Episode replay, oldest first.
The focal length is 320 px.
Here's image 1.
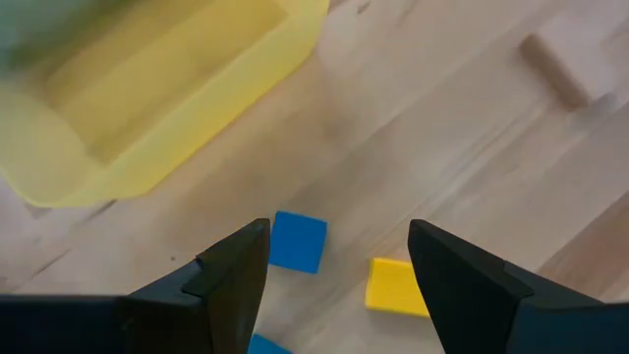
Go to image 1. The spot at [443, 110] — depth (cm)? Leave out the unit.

21.5

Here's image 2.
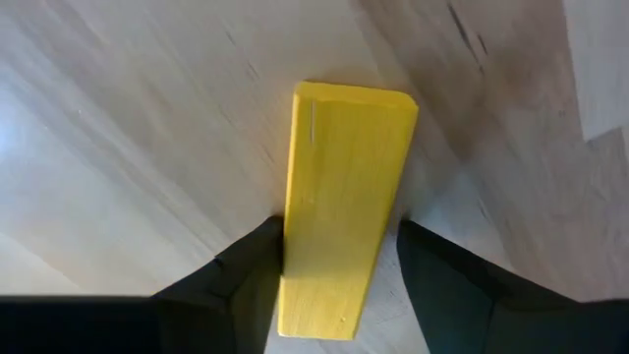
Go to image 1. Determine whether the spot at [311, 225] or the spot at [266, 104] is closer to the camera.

spot at [311, 225]

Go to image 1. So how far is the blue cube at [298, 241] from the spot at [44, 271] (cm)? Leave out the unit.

16.4

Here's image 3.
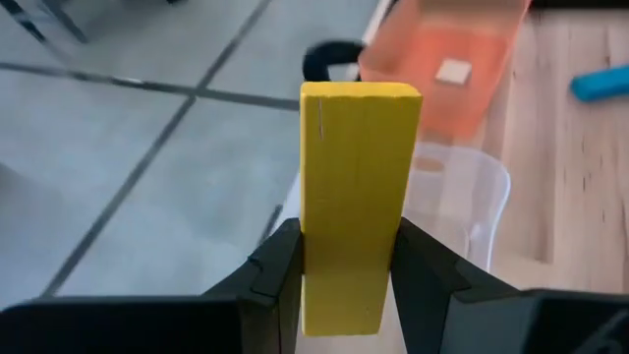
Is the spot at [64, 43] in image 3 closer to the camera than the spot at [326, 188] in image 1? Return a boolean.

false

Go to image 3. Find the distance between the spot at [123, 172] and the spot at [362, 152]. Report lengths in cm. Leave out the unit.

185.8

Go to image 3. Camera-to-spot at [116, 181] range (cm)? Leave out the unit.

160.0

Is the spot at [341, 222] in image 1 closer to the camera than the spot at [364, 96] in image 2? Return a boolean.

false

